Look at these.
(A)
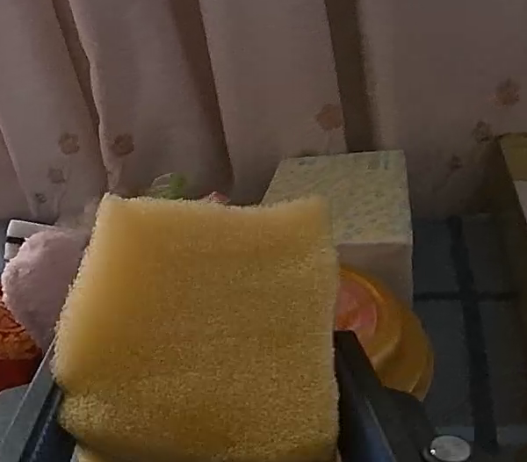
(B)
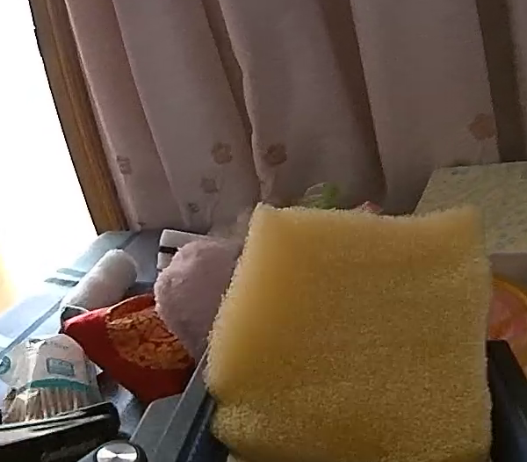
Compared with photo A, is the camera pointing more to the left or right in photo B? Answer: left
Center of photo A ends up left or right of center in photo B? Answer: right
